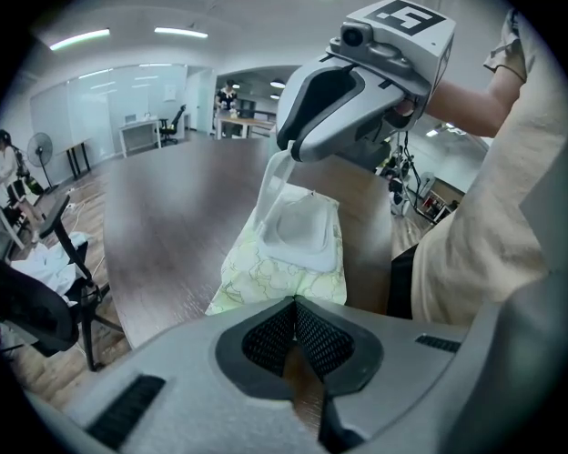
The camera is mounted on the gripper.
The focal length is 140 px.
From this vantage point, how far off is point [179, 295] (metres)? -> 0.106 metres
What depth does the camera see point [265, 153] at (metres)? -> 0.524 metres
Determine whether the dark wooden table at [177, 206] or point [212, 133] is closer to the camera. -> The dark wooden table at [177, 206]
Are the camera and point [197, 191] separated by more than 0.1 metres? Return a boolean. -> True
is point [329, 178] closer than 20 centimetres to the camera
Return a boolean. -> False
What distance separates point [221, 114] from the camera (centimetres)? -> 238.3 centimetres
